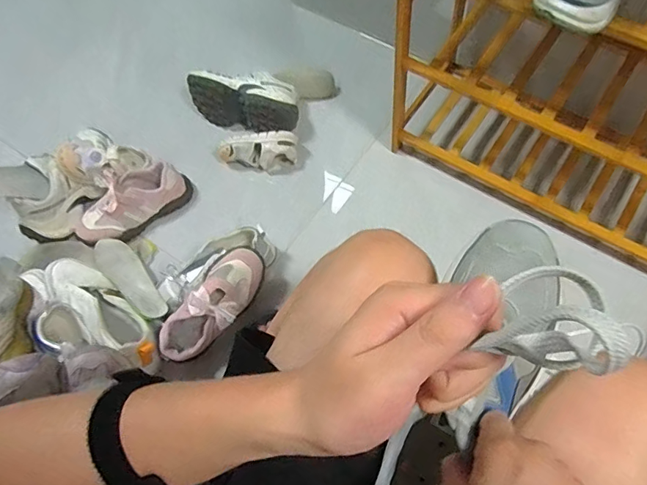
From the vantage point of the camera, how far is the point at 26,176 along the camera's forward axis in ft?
3.19

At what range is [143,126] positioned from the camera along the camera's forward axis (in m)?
1.56

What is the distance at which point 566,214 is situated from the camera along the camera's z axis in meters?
0.91

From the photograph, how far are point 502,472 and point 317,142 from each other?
881 millimetres

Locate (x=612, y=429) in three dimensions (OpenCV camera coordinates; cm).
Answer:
(22.5, 14.6, 34.2)

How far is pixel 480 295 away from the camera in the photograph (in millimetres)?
193

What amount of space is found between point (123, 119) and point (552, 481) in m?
1.53

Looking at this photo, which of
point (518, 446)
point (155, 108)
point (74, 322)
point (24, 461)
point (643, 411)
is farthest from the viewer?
point (155, 108)

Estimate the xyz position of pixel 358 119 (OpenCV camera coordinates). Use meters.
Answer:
(0.083, -0.282, 1.102)

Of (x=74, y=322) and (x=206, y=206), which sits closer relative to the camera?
(x=74, y=322)

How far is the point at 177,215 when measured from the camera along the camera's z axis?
104.8cm

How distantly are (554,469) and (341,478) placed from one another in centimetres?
18.7

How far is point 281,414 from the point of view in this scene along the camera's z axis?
23.2cm

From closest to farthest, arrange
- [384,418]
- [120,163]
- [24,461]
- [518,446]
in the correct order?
[384,418] → [24,461] → [518,446] → [120,163]

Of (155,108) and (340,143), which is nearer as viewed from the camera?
(340,143)

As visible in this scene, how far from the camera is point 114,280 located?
89.8 cm

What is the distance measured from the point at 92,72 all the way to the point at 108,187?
643 mm

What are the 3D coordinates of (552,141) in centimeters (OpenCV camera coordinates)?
(50.9, -22.2, 102.2)

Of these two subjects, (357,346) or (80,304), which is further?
(80,304)

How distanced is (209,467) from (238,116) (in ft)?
3.16

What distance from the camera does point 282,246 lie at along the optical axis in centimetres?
99.0

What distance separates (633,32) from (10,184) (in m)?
1.06

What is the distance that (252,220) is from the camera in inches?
40.10
